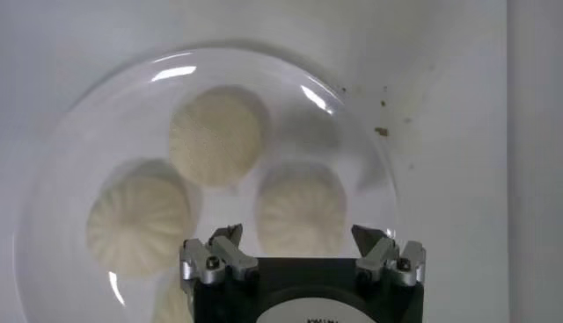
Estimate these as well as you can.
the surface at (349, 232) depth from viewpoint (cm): 27.8
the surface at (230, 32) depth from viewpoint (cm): 28.3
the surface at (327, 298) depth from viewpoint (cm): 13.3
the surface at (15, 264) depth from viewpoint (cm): 24.1
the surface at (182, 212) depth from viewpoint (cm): 24.0
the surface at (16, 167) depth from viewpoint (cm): 24.7
